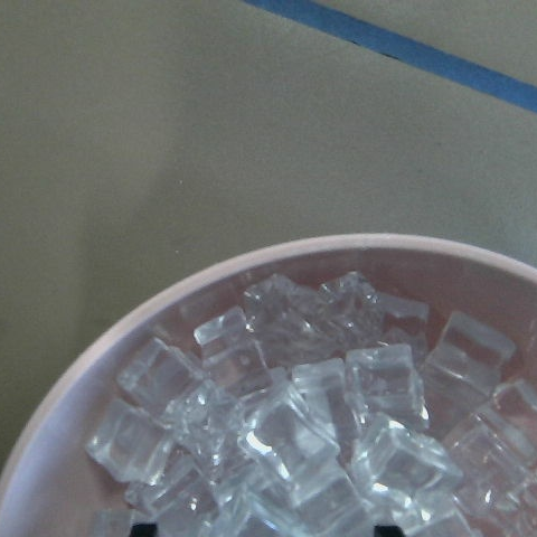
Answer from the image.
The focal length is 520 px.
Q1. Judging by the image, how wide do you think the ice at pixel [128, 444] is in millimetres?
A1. Around 26 millimetres, I'd say.

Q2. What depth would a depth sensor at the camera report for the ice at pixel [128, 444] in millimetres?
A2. It's roughly 183 millimetres from the lens.

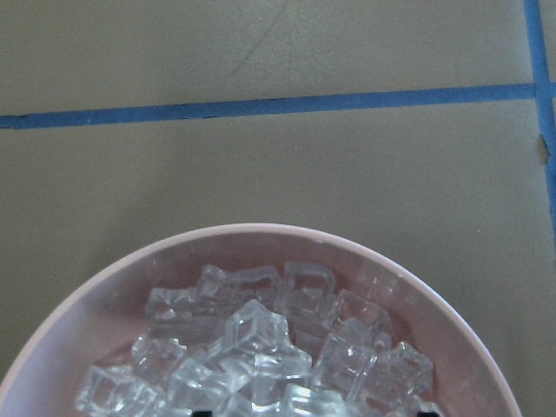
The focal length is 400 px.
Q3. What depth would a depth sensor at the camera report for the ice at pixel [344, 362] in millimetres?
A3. It's roughly 183 millimetres from the lens.

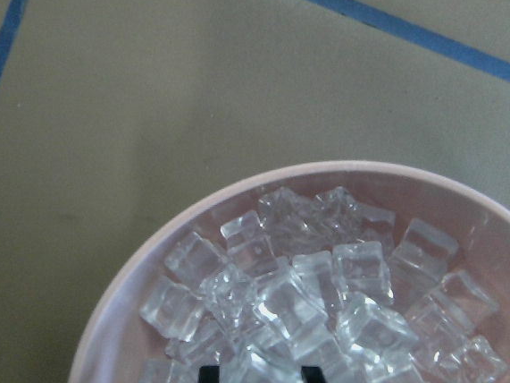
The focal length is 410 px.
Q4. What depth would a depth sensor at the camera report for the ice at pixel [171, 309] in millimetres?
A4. It's roughly 198 millimetres from the lens.

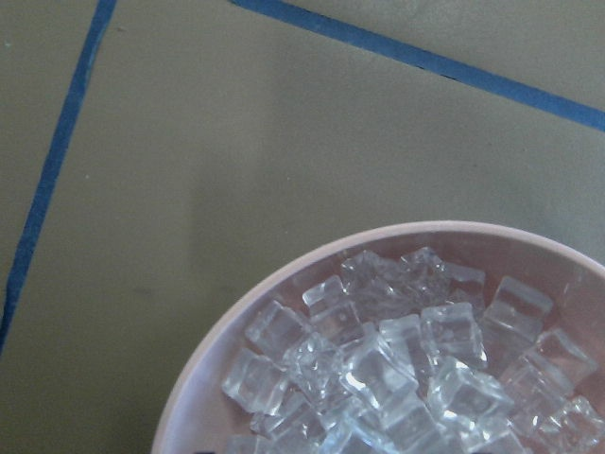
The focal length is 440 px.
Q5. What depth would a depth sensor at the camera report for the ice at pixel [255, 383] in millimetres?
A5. It's roughly 200 millimetres from the lens.

